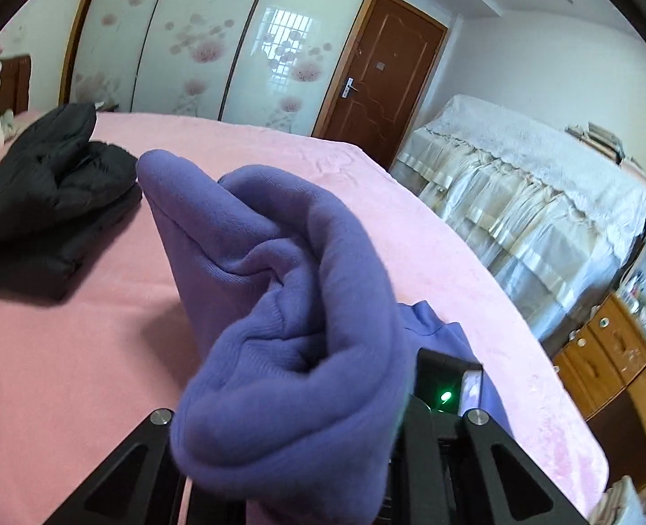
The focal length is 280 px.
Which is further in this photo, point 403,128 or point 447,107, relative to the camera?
point 403,128

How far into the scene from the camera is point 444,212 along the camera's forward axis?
131.6 centimetres

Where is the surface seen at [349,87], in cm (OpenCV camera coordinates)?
(26.2, -166.0, 226.3)

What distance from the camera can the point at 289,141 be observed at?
1.093 metres

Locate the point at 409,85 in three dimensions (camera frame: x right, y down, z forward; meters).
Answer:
(0.891, -1.812, 2.341)

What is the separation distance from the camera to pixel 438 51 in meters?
2.058

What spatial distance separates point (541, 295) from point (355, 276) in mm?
1181

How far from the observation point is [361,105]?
2407 mm

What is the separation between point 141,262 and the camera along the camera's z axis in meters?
0.312

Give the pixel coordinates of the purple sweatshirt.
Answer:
(281, 310)

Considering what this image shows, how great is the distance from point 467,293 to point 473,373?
0.436 metres

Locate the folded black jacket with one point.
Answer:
[46,202]

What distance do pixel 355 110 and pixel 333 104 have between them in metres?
0.232

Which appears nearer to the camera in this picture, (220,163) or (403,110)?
(220,163)

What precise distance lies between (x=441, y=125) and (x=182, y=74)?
177.8 centimetres

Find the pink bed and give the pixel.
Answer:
[68, 350]

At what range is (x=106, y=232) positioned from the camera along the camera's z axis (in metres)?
0.327

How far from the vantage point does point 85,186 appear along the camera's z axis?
9.43 inches

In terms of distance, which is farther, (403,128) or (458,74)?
(403,128)

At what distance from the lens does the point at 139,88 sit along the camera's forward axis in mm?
1327
